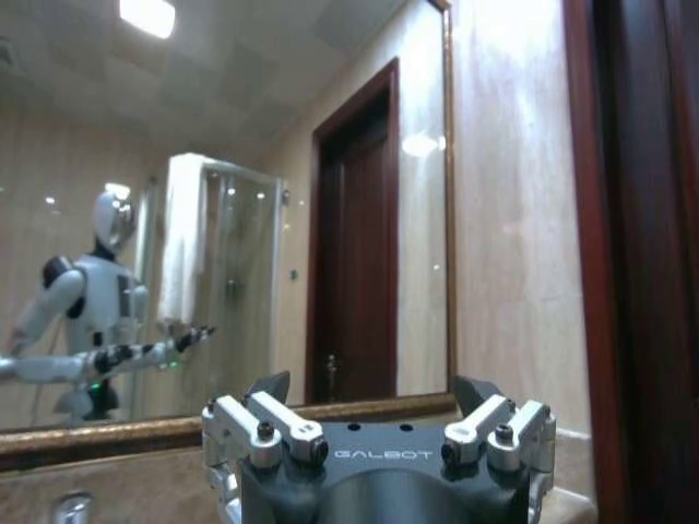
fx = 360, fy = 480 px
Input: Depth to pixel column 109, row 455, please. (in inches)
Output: 20.6 in.
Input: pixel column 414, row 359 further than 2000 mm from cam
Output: No.
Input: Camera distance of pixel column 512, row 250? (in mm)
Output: 1080 mm.
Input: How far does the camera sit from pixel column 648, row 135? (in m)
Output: 0.941 m.
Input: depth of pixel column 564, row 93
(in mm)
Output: 1020 mm.
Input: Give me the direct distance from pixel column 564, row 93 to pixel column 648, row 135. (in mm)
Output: 225 mm.
